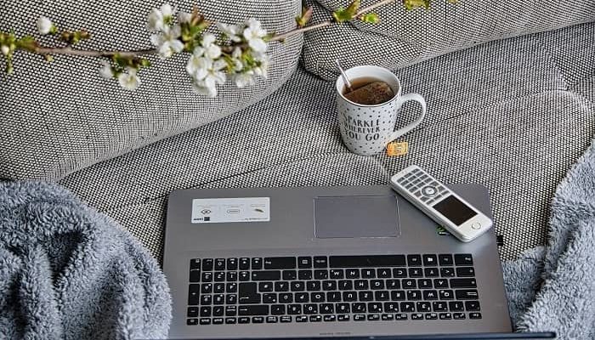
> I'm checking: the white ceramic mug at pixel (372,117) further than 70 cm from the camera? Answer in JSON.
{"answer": true}
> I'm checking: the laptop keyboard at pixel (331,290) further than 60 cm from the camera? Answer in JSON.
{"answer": true}
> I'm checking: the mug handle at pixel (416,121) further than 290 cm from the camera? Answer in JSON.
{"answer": false}
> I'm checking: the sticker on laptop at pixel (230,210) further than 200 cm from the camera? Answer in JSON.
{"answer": false}
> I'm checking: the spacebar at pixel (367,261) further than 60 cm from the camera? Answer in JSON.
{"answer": true}
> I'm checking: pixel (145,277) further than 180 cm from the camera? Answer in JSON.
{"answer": false}
